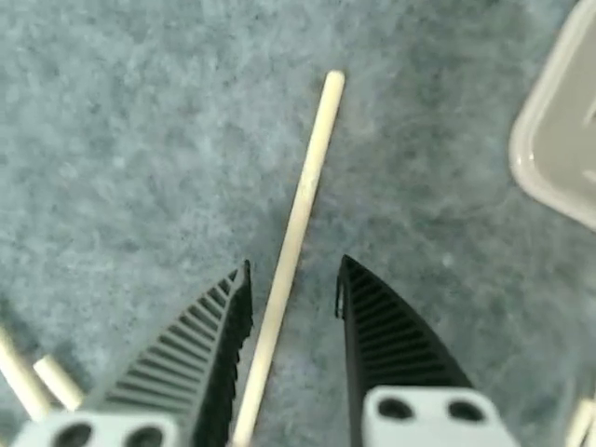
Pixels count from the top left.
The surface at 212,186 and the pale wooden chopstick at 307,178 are 3 cm apart.
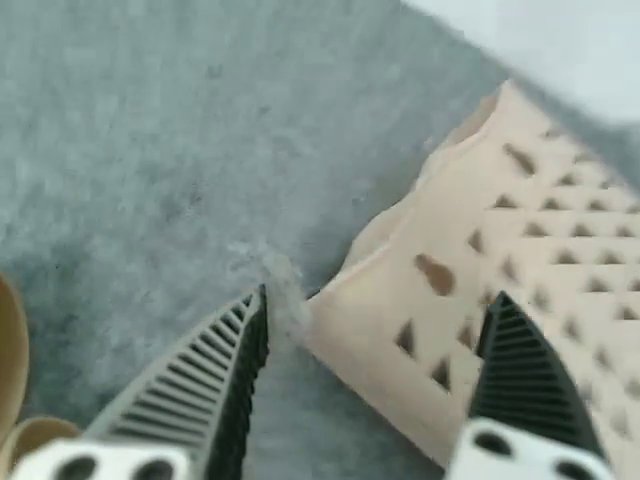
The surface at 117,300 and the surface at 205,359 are 14 cm apart.
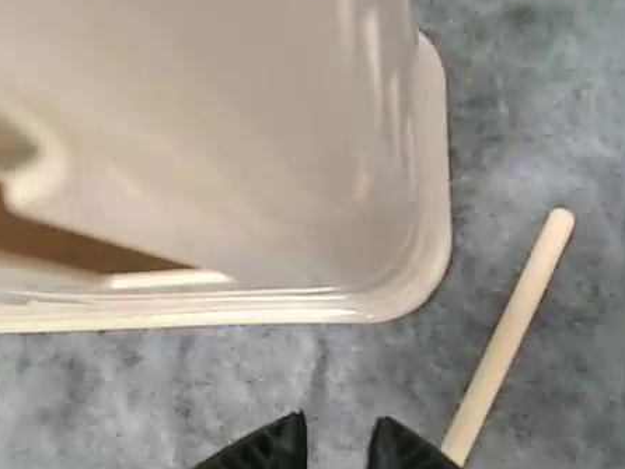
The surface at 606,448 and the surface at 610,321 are 3 cm apart.
